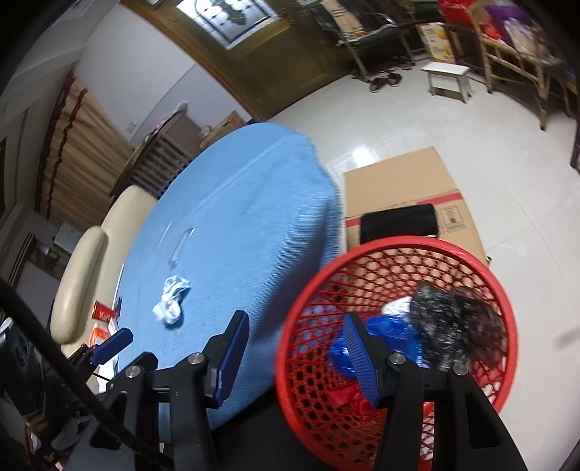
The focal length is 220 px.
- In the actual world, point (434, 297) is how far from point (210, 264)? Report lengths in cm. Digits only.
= 28.4
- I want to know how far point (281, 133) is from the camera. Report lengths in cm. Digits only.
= 40.8
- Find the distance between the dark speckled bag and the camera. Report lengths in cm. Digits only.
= 16.1
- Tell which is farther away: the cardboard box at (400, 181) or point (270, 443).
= cardboard box at (400, 181)
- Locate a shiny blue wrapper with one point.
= (389, 334)
